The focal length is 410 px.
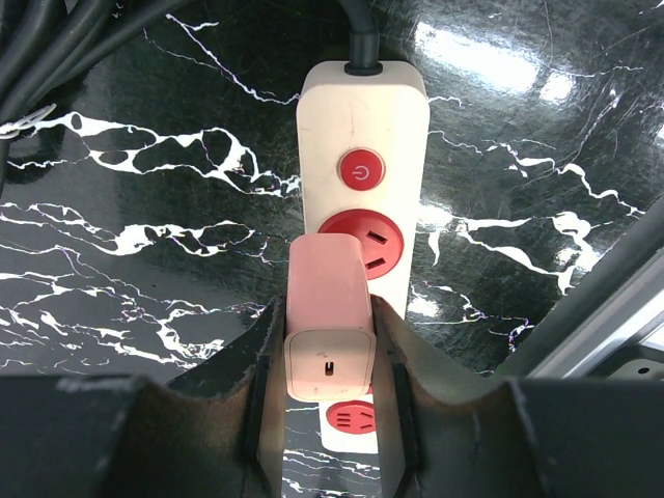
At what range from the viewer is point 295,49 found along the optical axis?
0.152 metres

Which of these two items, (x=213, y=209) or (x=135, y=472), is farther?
(x=213, y=209)

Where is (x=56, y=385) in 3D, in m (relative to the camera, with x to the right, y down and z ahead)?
(-0.024, 0.011, 0.034)

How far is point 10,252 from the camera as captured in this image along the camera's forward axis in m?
0.226

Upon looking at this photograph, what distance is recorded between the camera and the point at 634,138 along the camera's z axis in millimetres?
165

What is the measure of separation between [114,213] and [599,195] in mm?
232

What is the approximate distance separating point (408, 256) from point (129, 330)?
193 millimetres

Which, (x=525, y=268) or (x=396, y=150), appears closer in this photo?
(x=396, y=150)

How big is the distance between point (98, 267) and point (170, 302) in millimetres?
44

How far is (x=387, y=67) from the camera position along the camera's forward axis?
0.472 feet

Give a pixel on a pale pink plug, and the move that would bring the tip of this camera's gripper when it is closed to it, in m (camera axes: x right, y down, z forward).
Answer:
(329, 301), offset (0.000, -0.004, -0.022)

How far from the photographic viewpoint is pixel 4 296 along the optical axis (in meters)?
0.249

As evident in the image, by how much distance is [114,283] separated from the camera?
23.6cm

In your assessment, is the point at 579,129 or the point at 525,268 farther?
the point at 525,268

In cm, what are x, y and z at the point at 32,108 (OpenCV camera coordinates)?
(-12.1, -5.8, 16.0)

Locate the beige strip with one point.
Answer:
[362, 115]

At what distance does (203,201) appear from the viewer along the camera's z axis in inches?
7.77

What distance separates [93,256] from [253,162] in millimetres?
114

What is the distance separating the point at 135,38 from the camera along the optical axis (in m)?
0.154
